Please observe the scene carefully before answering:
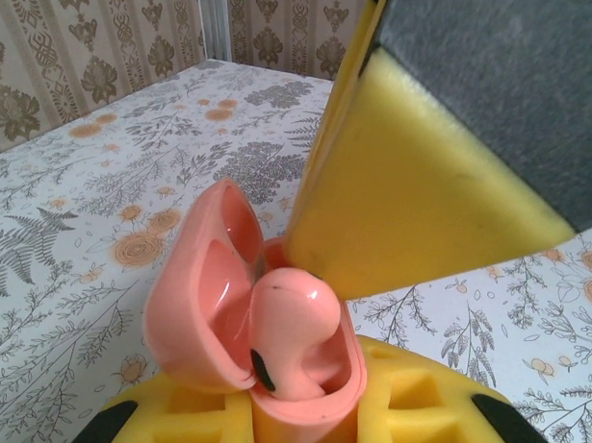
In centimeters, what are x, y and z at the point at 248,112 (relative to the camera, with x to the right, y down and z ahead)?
(-7.0, -16.2, 55.9)

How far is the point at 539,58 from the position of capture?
4.5 cm

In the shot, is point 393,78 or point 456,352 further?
point 456,352

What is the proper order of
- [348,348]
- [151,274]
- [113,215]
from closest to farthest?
[348,348]
[151,274]
[113,215]

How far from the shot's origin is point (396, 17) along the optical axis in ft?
0.15

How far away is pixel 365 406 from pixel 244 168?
396 millimetres

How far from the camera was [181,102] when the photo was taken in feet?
1.92

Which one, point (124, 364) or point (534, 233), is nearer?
point (534, 233)

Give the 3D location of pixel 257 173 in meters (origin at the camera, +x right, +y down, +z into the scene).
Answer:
(-0.044, -0.056, 0.433)

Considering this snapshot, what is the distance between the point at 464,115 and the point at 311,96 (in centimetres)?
59.9

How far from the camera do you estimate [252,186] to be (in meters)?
0.41

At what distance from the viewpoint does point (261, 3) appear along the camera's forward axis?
71.1cm

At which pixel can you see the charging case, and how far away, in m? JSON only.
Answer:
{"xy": [308, 411], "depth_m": 0.063}

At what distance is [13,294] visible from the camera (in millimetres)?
293

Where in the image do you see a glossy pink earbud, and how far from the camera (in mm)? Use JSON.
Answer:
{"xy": [296, 309], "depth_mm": 58}

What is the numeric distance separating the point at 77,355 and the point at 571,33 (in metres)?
0.30

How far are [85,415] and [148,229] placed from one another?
171 millimetres

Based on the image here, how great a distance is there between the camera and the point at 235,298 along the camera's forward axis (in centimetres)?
6.5

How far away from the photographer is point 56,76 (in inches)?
20.77
